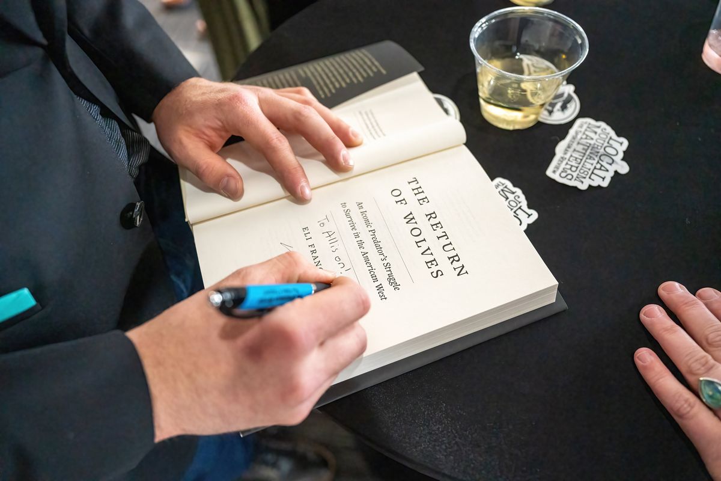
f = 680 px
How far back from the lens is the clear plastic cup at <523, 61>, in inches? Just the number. 25.2
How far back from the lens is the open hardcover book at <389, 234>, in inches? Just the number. 20.6
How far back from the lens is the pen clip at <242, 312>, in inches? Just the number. 16.4
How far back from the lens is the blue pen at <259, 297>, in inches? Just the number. 15.8
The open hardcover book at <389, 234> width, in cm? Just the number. 31.2
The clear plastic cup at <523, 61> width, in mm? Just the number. 94
